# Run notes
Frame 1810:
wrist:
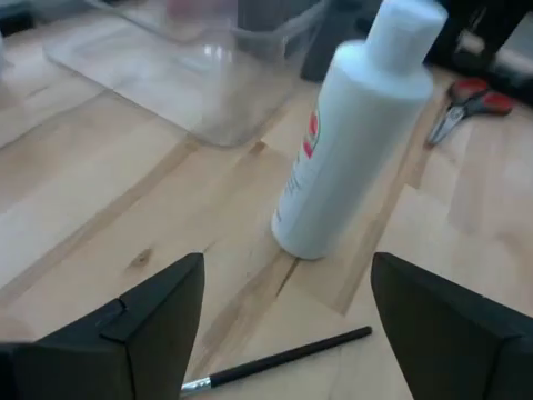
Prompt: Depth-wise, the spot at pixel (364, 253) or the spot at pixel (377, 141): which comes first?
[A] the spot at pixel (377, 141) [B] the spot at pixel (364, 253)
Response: [A]

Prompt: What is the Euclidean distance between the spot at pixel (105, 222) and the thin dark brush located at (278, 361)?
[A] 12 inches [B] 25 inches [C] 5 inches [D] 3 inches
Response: [C]

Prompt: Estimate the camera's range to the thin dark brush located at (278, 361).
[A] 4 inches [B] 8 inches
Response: [B]

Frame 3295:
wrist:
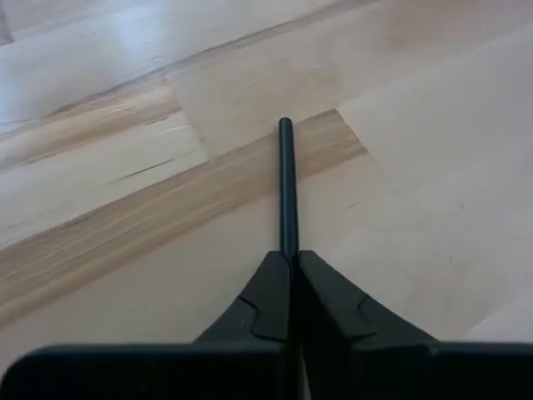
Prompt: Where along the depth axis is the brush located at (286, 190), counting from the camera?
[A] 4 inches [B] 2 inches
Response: [A]

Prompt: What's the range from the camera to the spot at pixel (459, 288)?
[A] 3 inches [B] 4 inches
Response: [B]

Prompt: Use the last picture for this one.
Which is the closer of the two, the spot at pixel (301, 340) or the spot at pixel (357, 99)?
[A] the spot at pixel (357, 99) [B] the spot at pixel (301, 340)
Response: [B]

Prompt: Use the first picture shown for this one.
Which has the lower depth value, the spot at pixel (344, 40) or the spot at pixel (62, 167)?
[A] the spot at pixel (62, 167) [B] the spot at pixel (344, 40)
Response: [A]

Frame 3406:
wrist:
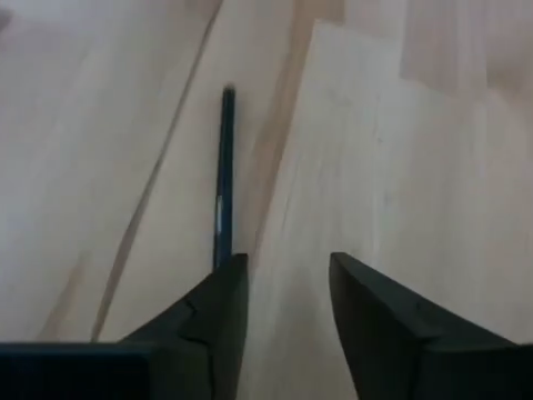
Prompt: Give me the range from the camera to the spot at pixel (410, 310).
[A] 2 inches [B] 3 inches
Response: [B]

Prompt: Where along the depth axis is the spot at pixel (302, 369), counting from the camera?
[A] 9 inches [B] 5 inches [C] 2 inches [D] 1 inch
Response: [B]

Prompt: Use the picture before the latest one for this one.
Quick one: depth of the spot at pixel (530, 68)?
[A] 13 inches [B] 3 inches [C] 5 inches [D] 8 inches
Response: [C]

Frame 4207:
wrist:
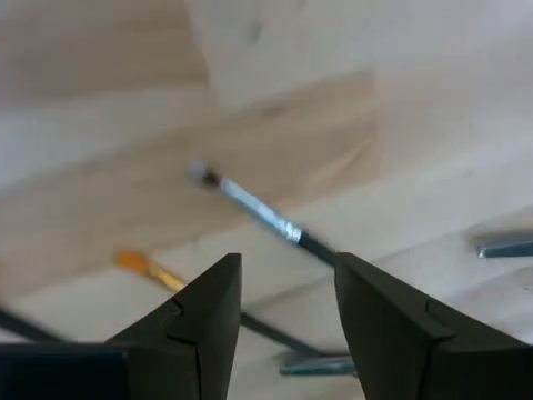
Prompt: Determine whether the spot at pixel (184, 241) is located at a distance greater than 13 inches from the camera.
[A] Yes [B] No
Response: [B]

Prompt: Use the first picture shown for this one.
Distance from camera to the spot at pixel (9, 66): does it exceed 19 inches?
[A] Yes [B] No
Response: [B]

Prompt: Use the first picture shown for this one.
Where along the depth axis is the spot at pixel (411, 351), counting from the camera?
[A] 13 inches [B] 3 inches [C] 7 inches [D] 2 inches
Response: [B]

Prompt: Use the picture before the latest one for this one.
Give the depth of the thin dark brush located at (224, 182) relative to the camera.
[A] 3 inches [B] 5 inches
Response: [B]

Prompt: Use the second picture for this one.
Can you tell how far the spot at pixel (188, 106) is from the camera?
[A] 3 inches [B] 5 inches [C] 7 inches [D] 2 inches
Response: [B]

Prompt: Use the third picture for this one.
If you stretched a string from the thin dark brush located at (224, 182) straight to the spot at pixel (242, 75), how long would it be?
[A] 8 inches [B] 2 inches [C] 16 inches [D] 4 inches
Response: [B]

